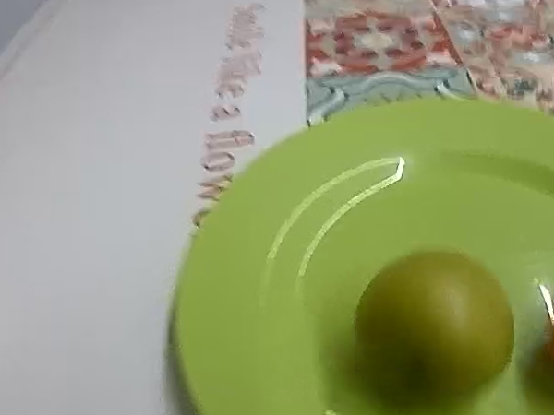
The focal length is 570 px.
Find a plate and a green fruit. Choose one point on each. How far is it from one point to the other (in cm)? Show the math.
Plate: pixel (538, 195), depth ≈ 24.8 cm
Green fruit: pixel (436, 325), depth ≈ 15.9 cm
Offset in the image plane ≈ 8.0 cm
Depth offset = 24.8 - 15.9 = 8.9 cm
Total distance = sqrt(offset in the image plane^2 + depth offset^2) = sqrt(8.0^2 + 8.9^2) = 12.0 cm
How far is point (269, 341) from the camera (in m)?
0.20
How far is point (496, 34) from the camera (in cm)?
36.9
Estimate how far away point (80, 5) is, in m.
0.48
